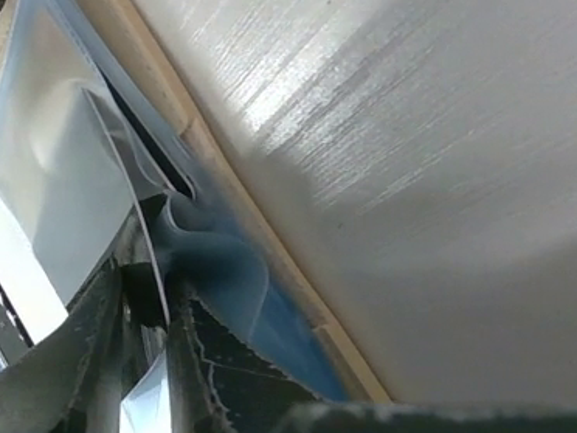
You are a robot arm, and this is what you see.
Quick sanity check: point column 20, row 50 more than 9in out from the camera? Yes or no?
No

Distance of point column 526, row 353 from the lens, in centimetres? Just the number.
10

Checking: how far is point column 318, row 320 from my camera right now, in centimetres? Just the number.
12

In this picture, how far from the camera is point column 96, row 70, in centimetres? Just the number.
13

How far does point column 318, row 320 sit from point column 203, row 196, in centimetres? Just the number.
3

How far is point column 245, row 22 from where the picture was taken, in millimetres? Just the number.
106

